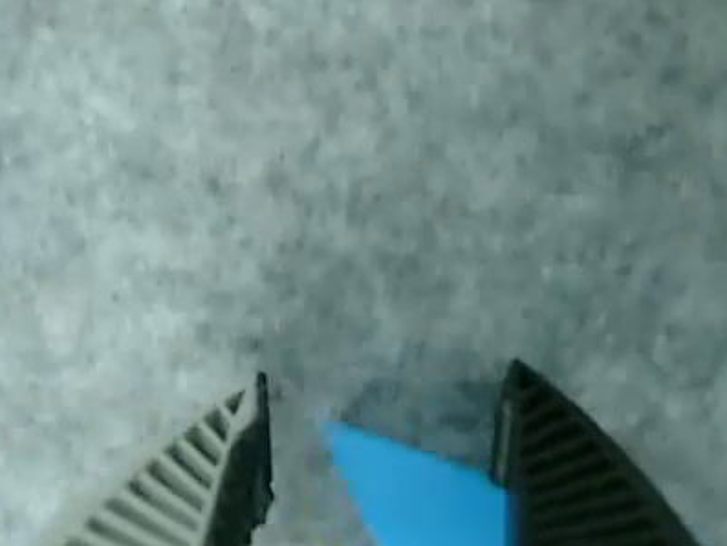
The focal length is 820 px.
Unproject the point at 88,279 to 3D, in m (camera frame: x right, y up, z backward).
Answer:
(-0.039, -0.001, -0.118)

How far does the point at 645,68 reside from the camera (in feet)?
0.360

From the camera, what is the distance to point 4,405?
12.2 cm

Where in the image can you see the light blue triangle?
(427, 528)

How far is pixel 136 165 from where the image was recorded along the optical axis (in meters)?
0.115

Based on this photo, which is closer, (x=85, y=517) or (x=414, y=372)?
(x=85, y=517)

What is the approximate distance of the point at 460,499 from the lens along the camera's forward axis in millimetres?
111

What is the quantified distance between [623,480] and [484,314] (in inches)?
1.14

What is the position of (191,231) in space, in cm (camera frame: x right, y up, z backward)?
(-2.4, 0.6, -11.6)

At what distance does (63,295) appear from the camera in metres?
0.118

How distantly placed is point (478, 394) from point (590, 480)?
2.2cm

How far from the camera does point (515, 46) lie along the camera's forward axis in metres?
0.110

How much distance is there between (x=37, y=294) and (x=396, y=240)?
0.170 ft

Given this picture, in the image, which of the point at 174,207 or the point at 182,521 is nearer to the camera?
the point at 182,521

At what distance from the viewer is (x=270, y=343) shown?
0.387ft

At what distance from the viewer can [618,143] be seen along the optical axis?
0.111 metres
